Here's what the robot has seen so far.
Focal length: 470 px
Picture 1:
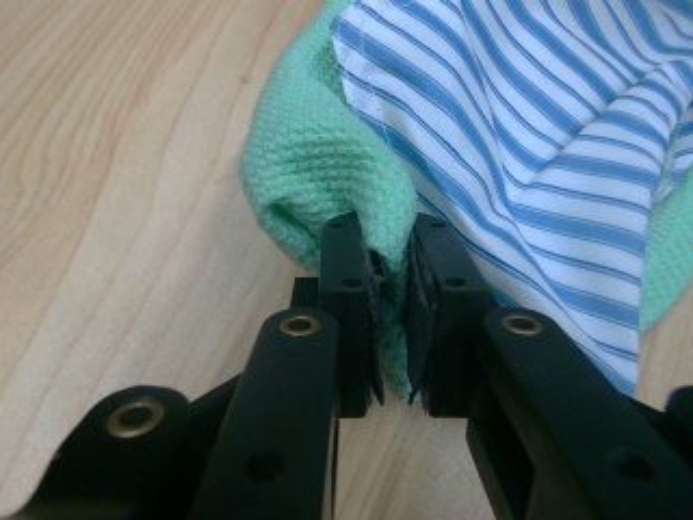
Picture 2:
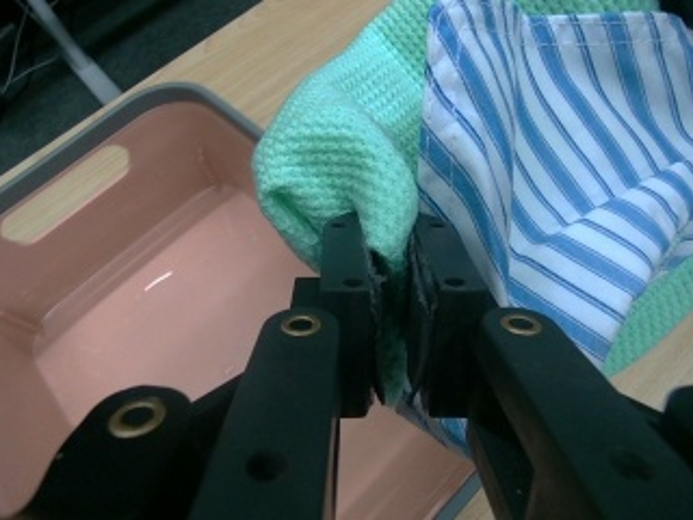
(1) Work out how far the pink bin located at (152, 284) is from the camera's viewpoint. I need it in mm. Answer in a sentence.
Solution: Seen from the camera, the pink bin located at (152, 284) lies at a depth of 310 mm.
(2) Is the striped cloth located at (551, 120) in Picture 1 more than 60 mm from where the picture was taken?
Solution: yes
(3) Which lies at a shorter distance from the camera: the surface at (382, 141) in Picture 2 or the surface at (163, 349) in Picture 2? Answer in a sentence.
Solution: Between the surface at (382, 141) in Picture 2 and the surface at (163, 349) in Picture 2, the one more in the foreground is the surface at (382, 141) in Picture 2.
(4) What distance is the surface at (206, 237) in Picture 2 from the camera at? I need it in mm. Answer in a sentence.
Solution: Measured from the camera, the surface at (206, 237) in Picture 2 is 323 mm away.
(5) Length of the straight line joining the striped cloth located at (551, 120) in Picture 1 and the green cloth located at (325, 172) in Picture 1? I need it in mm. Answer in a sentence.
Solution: The segment joining the striped cloth located at (551, 120) in Picture 1 and the green cloth located at (325, 172) in Picture 1 has a length of 72 mm.
